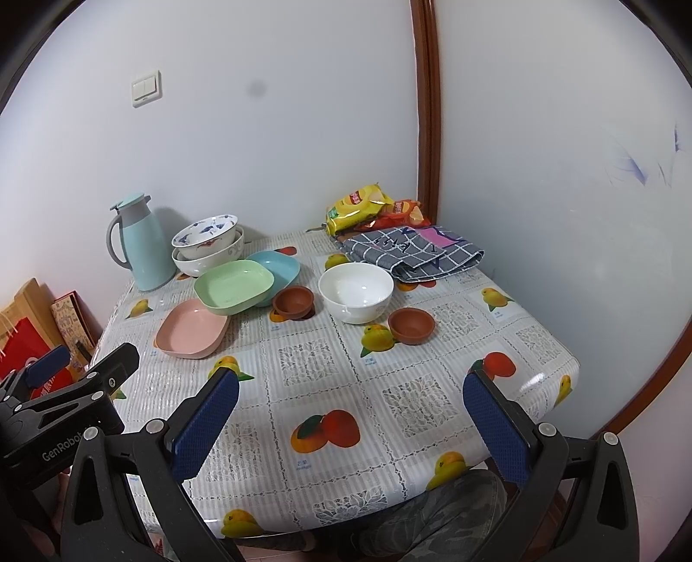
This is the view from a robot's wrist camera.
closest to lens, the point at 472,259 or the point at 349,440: point at 349,440
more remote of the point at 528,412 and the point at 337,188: point at 337,188
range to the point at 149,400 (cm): 30.0
